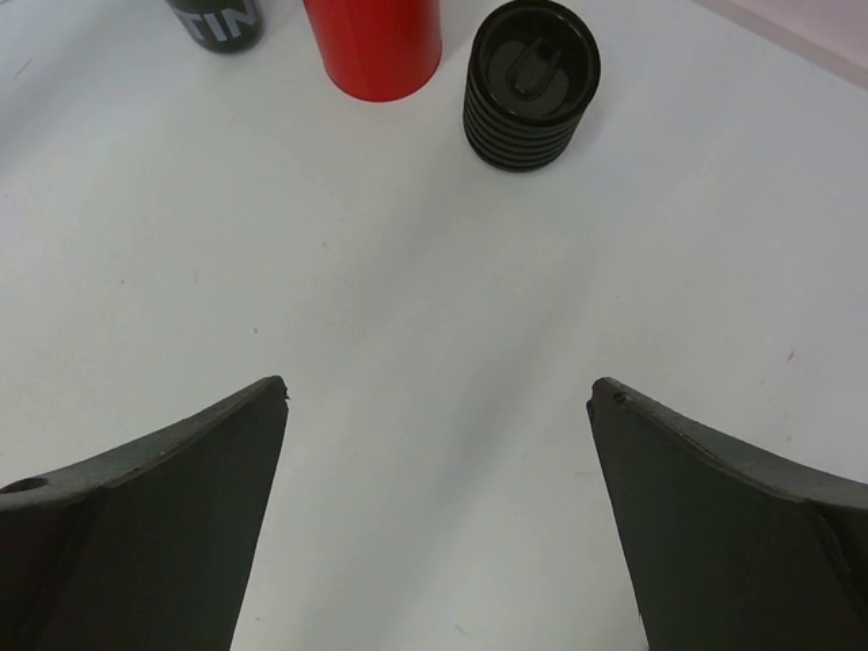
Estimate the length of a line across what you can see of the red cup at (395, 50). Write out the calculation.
True span ≈ 9.9 cm
Edges: (320, 50), (441, 50)
Span in the image = 441 - 320 = 121 px
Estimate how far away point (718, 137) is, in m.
0.433
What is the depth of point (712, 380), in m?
0.392
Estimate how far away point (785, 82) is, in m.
0.442
